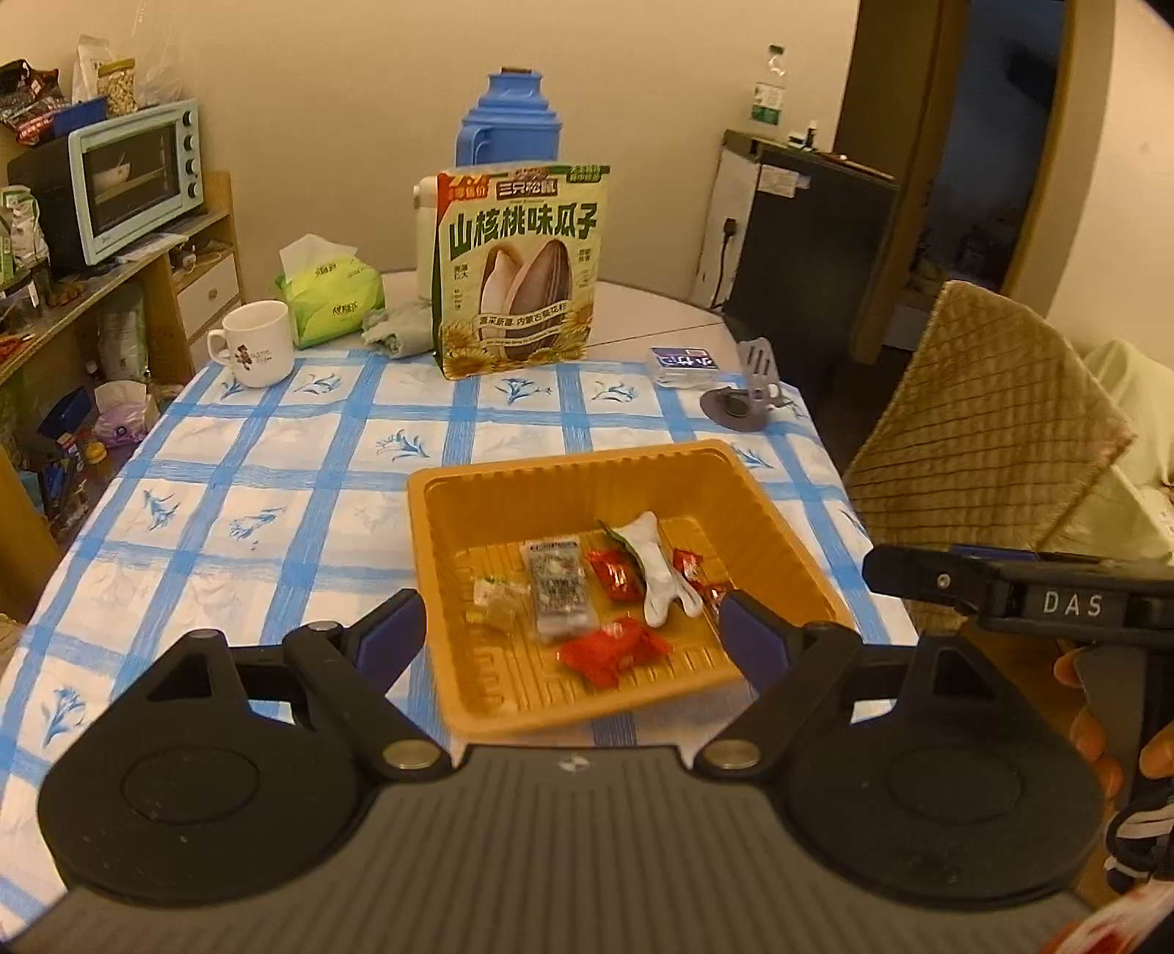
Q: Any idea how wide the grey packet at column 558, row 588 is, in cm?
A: 4.0 cm
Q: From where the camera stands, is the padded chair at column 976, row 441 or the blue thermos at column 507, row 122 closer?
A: The blue thermos
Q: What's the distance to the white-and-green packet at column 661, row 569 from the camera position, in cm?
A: 40.4 cm
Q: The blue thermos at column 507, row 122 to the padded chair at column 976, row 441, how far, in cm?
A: 82.6 cm
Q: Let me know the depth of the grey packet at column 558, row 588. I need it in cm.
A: 38.6 cm
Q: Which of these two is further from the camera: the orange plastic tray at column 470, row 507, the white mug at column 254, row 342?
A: The white mug
